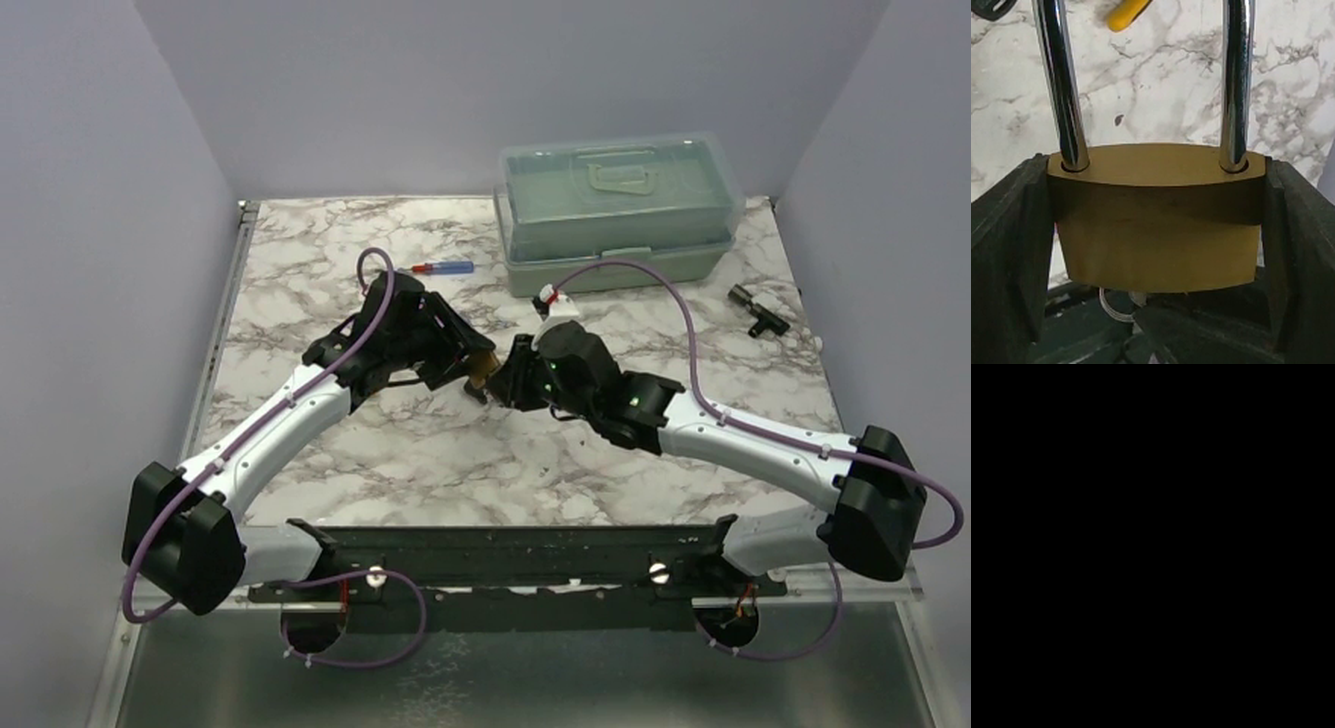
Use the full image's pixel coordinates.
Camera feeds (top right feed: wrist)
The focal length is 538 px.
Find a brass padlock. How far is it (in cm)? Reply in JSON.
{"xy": [1154, 214], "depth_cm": 12.8}
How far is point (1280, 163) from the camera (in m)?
0.138
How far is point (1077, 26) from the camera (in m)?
0.334
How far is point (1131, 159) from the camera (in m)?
0.140
